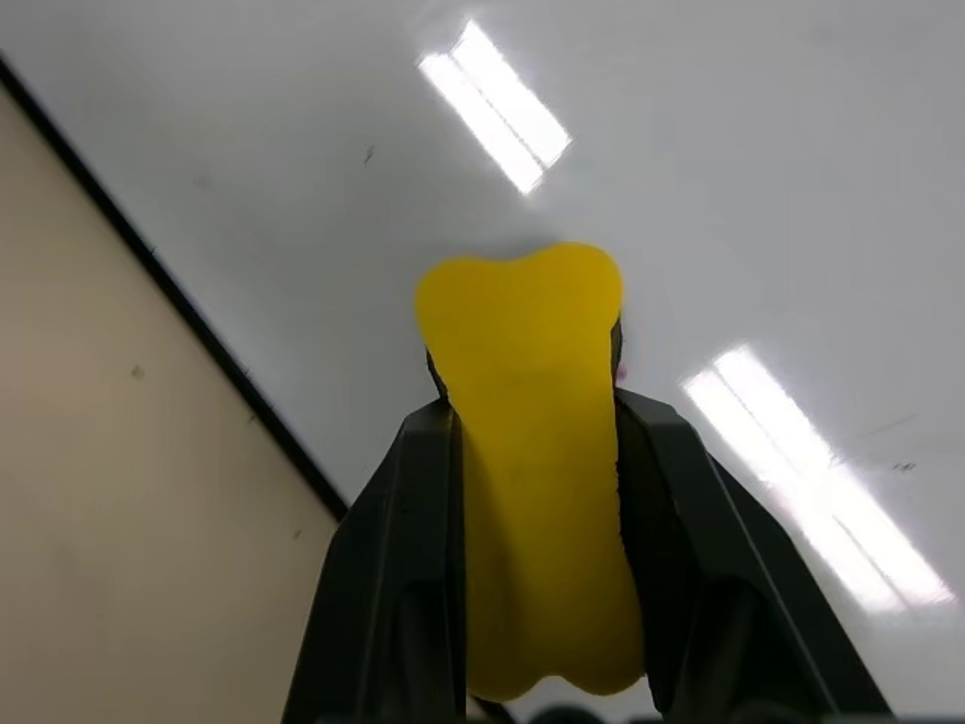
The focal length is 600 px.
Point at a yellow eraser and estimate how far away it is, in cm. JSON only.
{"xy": [528, 454], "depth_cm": 8.2}
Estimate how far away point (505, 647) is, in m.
0.08
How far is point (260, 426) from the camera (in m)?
0.11
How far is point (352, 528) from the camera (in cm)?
6.8
